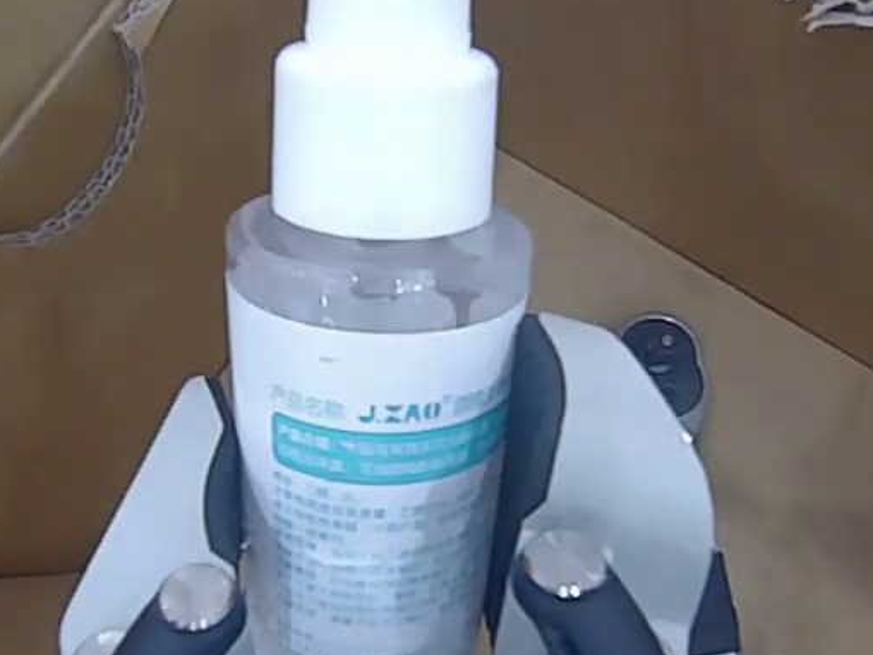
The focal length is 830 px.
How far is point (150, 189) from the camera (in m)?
0.202
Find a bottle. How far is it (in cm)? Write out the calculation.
Position in the image: (379, 275)
Edges: (227, 295), (525, 295)
Span in pixels = 525 - 227 = 298 px
Actual span ≈ 3.5 cm
Distance from the camera = focal length × actual span / span in pixels = 830 × 3.5 / 298 = 9.7 cm
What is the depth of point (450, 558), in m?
0.108
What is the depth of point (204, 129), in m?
0.206
